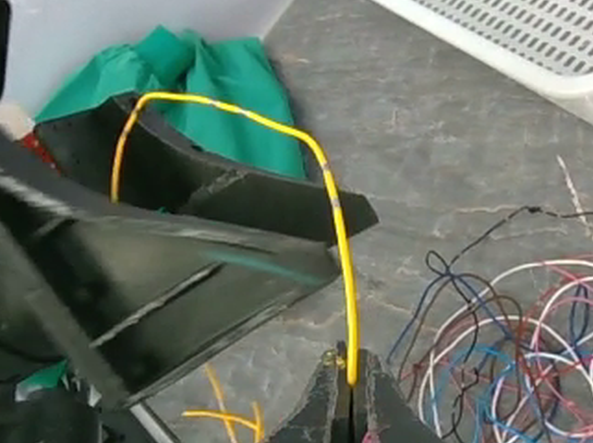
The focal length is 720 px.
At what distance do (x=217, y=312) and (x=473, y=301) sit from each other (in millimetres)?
292

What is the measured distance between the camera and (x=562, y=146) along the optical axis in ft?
1.64

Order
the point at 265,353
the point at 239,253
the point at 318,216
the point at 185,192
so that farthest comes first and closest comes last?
the point at 265,353 > the point at 185,192 > the point at 318,216 > the point at 239,253

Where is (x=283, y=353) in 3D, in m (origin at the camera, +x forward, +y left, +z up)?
(0.546, 0.009, -0.100)

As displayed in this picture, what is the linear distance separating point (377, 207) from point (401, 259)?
53 millimetres

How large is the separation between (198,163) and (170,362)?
0.328ft

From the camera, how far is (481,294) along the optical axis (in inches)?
18.88

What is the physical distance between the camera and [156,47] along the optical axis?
2.215 ft

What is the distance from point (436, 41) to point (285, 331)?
27.4 cm

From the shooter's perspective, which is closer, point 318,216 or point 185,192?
point 318,216

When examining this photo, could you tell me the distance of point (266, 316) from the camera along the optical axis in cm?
22.7

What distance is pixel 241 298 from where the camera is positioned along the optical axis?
0.23m

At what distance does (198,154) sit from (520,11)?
364mm

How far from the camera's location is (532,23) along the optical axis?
1.830ft

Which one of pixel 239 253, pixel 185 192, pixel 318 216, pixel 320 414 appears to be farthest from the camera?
pixel 185 192

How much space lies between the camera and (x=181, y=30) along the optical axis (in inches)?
30.25

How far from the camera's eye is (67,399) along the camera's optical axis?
50.8 cm

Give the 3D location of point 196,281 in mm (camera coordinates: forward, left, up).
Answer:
(226, 30, -19)

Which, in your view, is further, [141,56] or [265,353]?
[141,56]

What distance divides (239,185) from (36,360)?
0.10 m

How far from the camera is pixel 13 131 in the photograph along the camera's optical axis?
0.27 m

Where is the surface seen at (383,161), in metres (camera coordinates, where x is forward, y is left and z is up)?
(0.580, -0.071, 0.048)

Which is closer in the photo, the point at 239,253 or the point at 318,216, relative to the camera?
the point at 239,253
